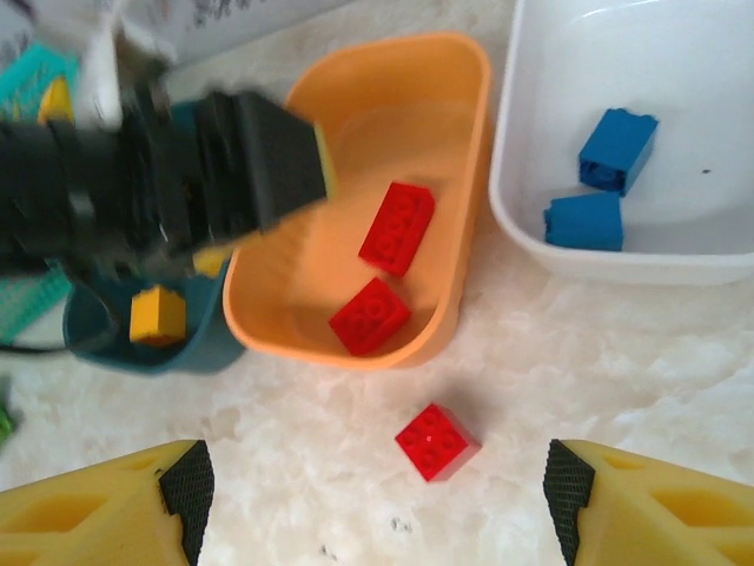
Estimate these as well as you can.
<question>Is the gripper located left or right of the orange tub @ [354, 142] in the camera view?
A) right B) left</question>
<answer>A</answer>
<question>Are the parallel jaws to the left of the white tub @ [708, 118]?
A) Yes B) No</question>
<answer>A</answer>
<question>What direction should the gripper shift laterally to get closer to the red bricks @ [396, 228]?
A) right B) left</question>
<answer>A</answer>
